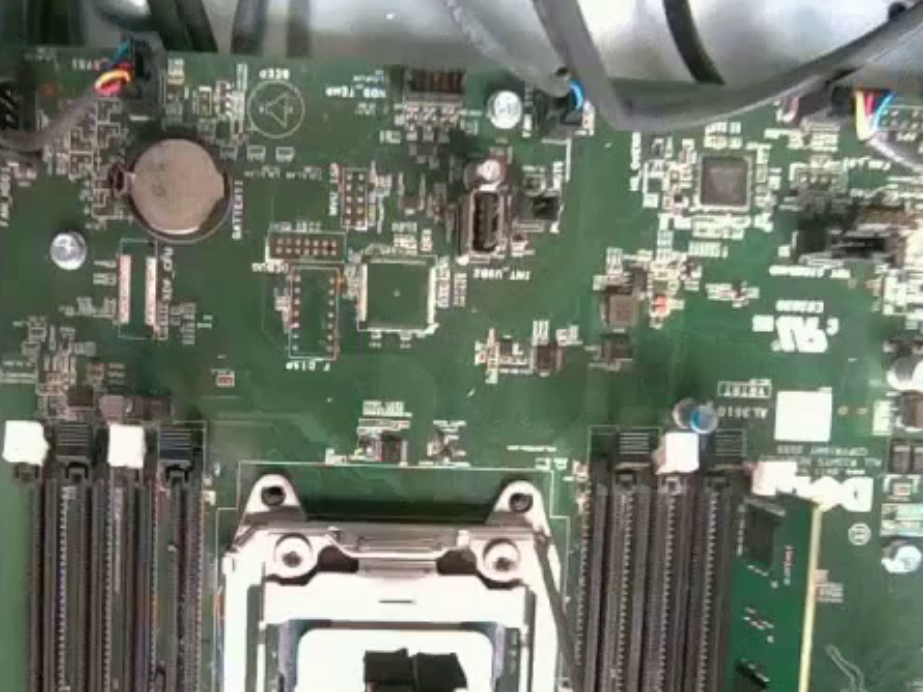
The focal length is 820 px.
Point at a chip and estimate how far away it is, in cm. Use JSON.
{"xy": [724, 175], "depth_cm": 18.9}
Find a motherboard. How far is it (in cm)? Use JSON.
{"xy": [388, 357], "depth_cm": 18.7}
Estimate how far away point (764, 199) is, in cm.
19.0
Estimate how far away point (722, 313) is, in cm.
19.1
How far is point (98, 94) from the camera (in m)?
0.161
